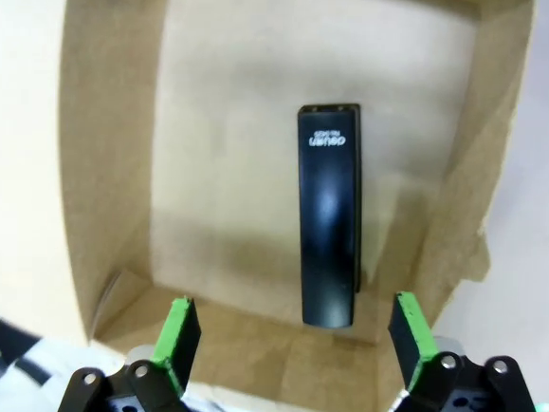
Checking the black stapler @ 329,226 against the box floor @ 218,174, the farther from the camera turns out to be the box floor.
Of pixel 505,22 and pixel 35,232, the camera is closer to pixel 505,22.
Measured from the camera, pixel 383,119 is 18 centimeters away.
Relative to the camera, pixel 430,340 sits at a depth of 10 centimeters.
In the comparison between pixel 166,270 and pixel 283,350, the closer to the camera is pixel 283,350.
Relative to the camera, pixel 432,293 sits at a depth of 15 centimeters.
